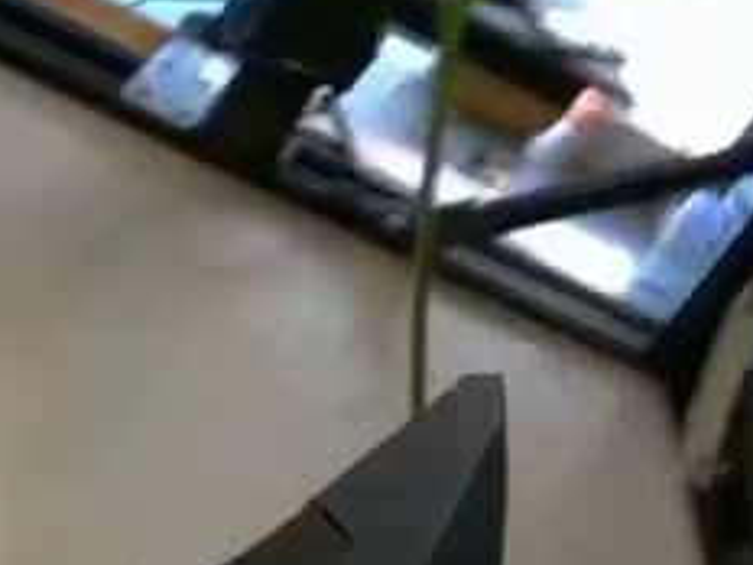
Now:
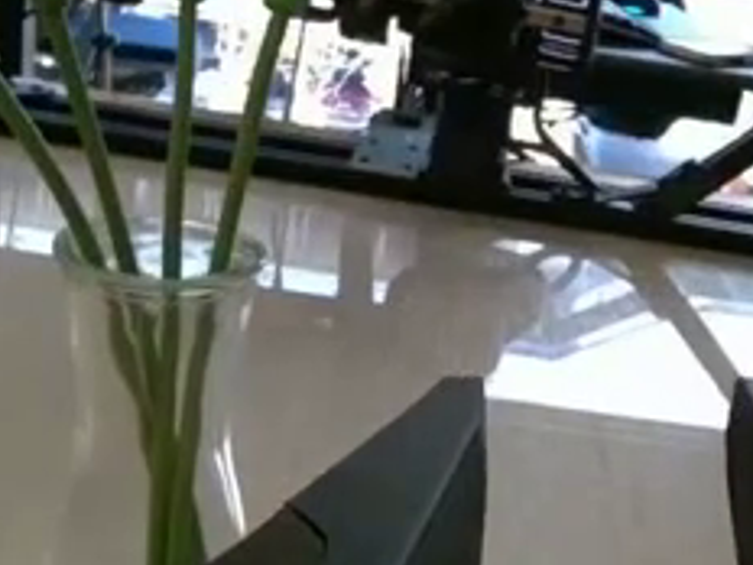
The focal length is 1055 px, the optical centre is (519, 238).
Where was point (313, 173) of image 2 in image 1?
[81, 88]
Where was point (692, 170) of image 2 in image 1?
[478, 205]
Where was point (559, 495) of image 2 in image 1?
out of view
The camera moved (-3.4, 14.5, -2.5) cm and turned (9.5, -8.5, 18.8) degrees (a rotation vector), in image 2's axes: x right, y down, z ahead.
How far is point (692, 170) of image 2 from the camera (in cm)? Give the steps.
Same point in image 1: (478, 205)
Lens distortion: small
Corrected for the turn = (478, 205) rotated by (-9.5, 8.5, -18.8) degrees = (653, 368)
Disparity in y = 368 - 170 = 198 px
Pixels from centre = 368 - 238 = 130 px
Depth = (focal length * move down - pixels from centre * move ahead) / disparity = (1055 * 14.5 - 130 * (-2.5)) / 198 = (15297.5 - (-325)) / 198 = 15622.5 / 198 = 78.9 cm
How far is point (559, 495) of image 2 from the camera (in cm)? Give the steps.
Same point in image 1: out of view, so can't triangulate
Depth by eye ≈ 45.2 cm
